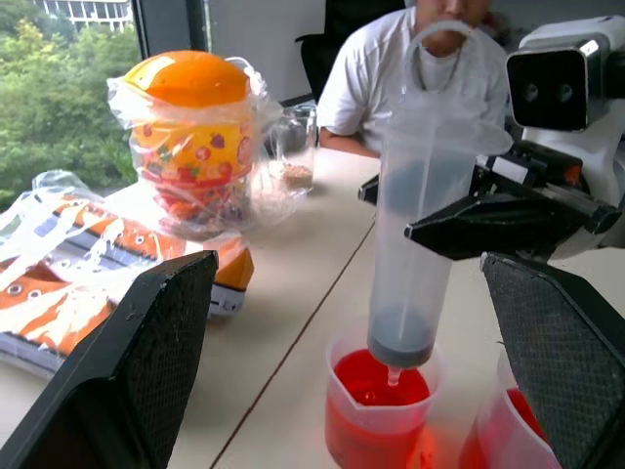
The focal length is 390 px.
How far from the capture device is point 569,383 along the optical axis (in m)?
0.068

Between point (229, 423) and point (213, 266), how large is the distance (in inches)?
9.15

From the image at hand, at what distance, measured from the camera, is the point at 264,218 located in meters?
0.519

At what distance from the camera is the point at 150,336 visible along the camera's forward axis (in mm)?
65

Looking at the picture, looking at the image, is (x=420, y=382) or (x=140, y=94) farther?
(x=140, y=94)

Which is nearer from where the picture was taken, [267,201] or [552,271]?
[552,271]

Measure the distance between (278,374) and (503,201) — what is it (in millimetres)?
240

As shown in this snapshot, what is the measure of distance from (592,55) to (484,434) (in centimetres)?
20.0

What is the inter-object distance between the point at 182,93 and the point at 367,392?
0.339m

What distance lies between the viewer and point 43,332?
0.293 m

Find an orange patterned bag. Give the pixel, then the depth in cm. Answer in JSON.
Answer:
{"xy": [59, 283], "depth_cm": 33.3}

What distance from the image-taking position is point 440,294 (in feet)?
0.627

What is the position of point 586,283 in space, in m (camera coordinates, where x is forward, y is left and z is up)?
(0.072, -0.052, -0.009)

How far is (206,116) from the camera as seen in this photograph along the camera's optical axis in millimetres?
411

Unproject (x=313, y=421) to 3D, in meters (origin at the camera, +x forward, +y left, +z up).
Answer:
(0.291, -0.002, -0.141)

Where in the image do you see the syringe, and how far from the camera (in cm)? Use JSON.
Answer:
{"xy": [410, 253], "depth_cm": 17.2}

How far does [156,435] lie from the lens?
6.6 centimetres

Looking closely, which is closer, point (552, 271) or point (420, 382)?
point (552, 271)

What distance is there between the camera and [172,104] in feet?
1.308
